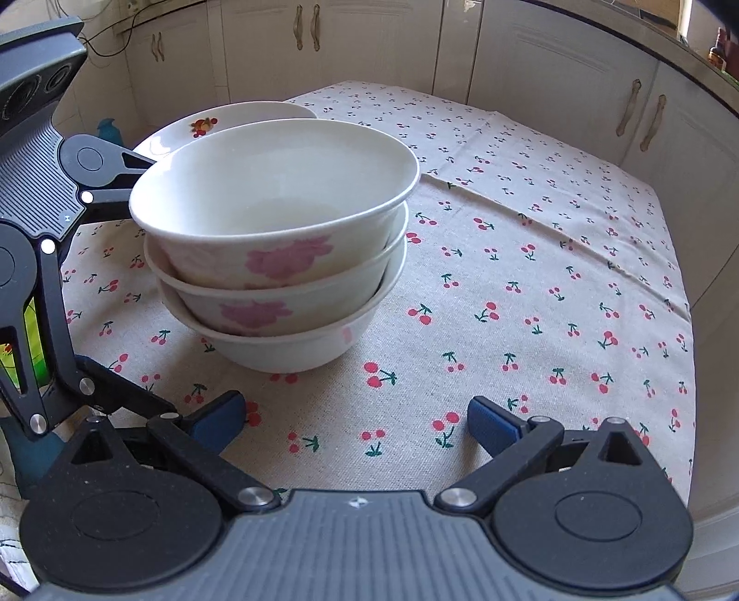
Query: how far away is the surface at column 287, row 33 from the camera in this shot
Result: The surface at column 287, row 33 sits about 27.7 inches away.
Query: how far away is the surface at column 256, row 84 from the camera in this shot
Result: The surface at column 256, row 84 sits about 34.8 inches away.
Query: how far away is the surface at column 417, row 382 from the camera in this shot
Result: The surface at column 417, row 382 sits about 6.3 inches away.
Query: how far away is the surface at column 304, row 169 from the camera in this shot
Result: The surface at column 304, row 169 sits about 6.2 inches away.
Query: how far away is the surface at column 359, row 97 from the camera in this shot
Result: The surface at column 359, row 97 sits about 17.3 inches away.
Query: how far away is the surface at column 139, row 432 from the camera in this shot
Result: The surface at column 139, row 432 sits about 3.4 inches away.
